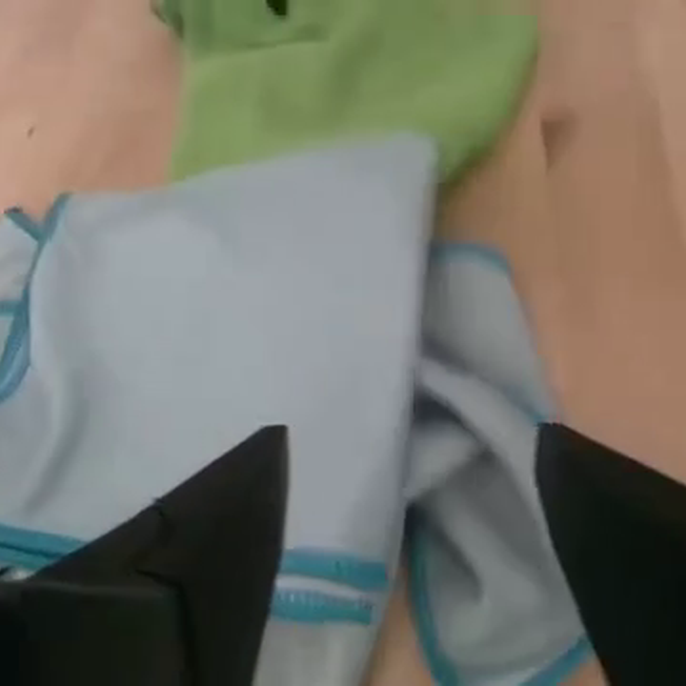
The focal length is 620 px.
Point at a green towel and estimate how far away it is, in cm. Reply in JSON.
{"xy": [313, 73], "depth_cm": 26.6}
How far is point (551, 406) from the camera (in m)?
0.210
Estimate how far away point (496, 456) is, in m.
0.189
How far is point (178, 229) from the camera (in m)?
0.275
